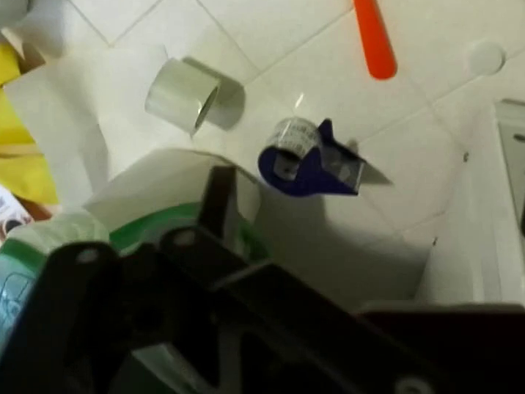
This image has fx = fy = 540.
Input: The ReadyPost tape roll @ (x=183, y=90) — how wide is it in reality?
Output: 5.4 centimetres
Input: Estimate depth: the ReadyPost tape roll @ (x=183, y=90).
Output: 47.5 centimetres
